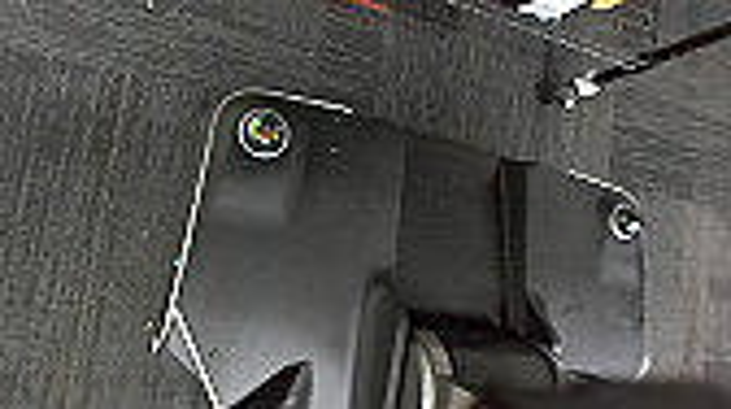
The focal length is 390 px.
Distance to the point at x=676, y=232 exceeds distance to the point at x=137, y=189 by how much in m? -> 0.421 m.
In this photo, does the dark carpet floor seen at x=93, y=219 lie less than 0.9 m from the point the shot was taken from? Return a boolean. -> True
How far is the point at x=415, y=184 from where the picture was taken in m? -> 0.524 m.
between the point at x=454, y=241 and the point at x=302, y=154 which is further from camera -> The point at x=454, y=241.
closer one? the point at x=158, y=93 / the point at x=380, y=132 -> The point at x=380, y=132.
